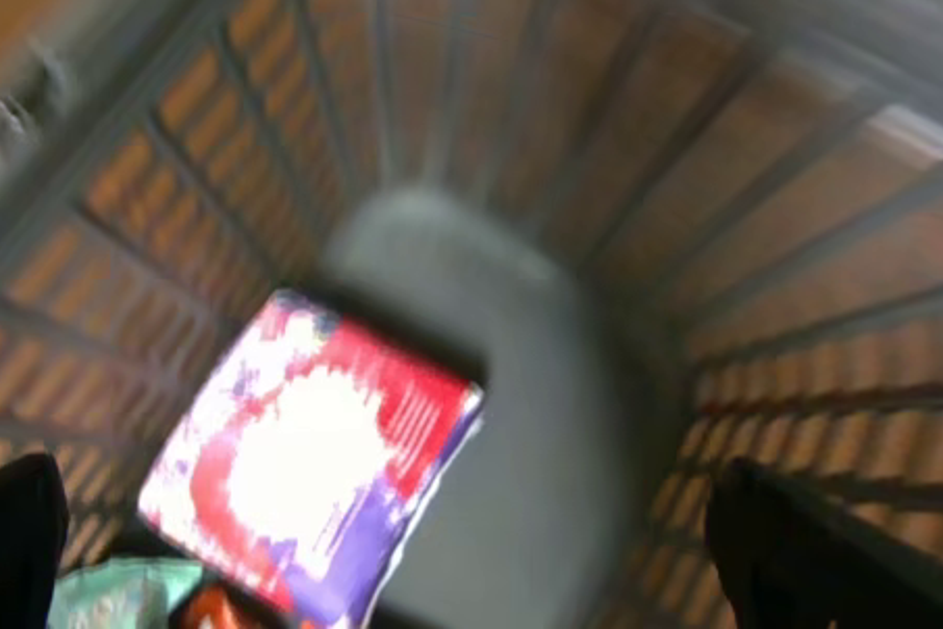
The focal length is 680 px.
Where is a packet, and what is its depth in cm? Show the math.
Pixel: (317, 453)
Edges: (237, 584), (378, 336)
Size in pixels = √((378 - 237)² + (584 - 336)²) = 285 px
True size ≈ 13.6 cm
Depth = focal length × true size / size in pixels = 680 × 13.6 / 285 = 32.4 cm
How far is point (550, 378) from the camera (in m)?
0.390
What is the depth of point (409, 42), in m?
0.294
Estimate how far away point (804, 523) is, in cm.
7.4
